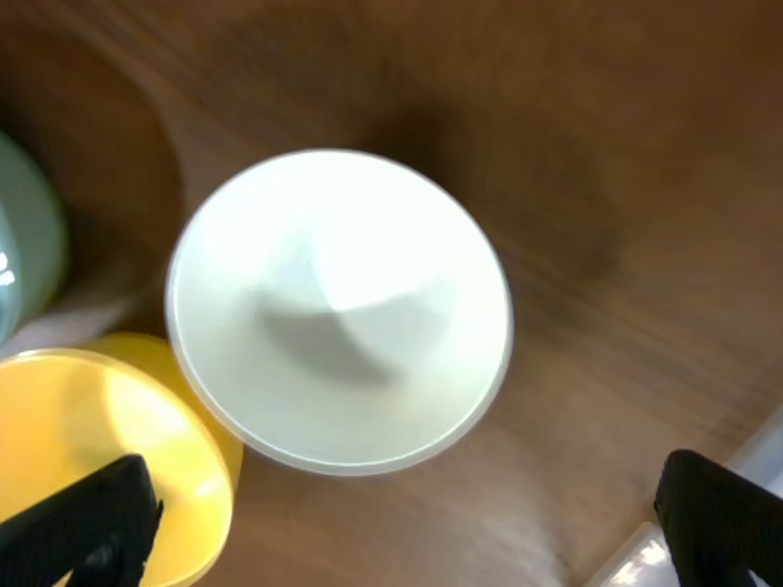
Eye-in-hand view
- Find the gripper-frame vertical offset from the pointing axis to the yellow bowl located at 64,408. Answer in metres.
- 0.088 m down
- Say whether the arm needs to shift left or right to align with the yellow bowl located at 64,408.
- left
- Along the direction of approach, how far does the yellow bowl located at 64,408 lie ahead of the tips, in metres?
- 0.132 m
